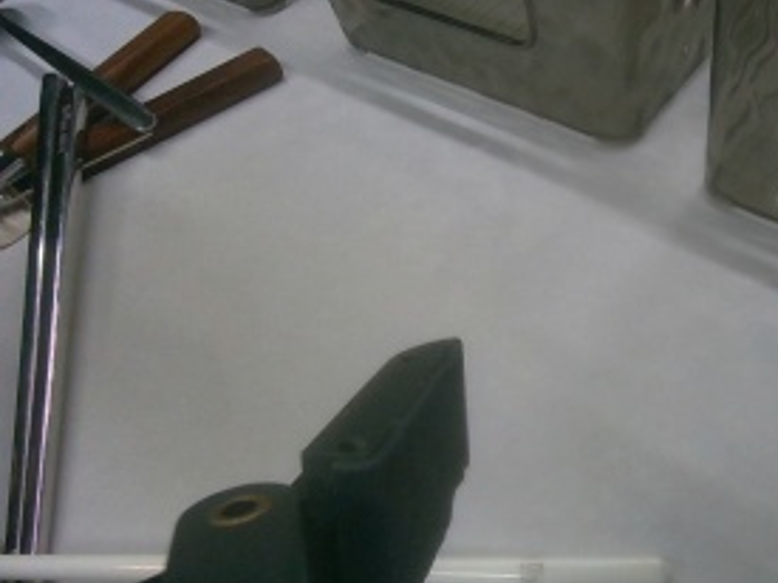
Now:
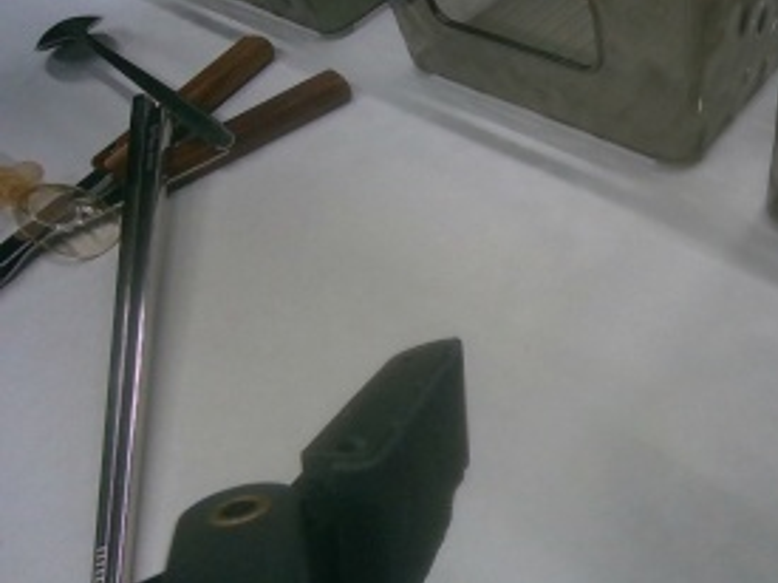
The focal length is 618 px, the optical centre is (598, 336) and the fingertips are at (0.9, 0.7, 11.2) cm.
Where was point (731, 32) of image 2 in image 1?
[666, 7]
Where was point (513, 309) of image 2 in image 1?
[454, 294]
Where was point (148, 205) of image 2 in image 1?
[60, 191]
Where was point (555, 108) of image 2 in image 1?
[493, 86]
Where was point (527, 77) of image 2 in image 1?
[463, 54]
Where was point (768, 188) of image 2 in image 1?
[705, 164]
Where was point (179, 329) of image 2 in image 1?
[97, 322]
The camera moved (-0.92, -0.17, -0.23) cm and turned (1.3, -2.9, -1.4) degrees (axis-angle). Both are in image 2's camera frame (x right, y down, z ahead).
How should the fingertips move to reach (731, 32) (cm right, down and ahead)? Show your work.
Same point in image 1: (666, 7)
Lens distortion: small
Without the rotation = (666, 7) rotated by (-1.3, 2.9, 1.4) degrees = (705, 25)
Shift in x = 705 - 731 = -26 px
Pixels from centre = 705 - 598 = 107 px
Depth = (focal length * move right - pixels from centre * move ahead) / shift = (618 * (-0.92) - 107 * (-0.23)) / (-26) = (-568.56 - (-24.61)) / (-26) = -543.95 / (-26) = 20.9 cm
Right of the camera = (x - centre x) * depth / focal length = (731 - 598) * 20.9 / 618 = 4.5 cm
Down from the camera = (y - centre y) * depth / focal length = (32 - 336) * 20.9 / 618 = -10.3 cm
From the fingertips = (right, down, depth) - fingertips = (4.5, -10.3, 20.9) - (0.9, 0.7, 11.2) = (3.6, -11.0, 9.7) cm
Between the fingers? no
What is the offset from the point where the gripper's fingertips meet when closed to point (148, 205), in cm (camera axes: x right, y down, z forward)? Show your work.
Same point in image 1: (60, 191)
Lens distortion: small
Without the rotation = (60, 191) rotated by (-1.3, 2.9, 1.4) degrees = (119, 199)
Shift in x = 119 - 148 = -29 px
Pixels from centre = 119 - 598 = -479 px
Depth = (focal length * move right - pixels from centre * move ahead) / shift = (618 * (-0.92) - (-479) * (-0.23)) / (-29) = (-568.56 - 110.17) / (-29) = -678.73 / (-29) = 23.4 cm
Right of the camera ≈ -17.3 cm
Down from the camera ≈ -5.1 cm
From the fingertips = (right, down, depth) - fingertips = (-17.3, -5.1, 23.4) - (0.9, 0.7, 11.2) = (-18.2, -5.8, 12.2) cm
Between the fingers? no
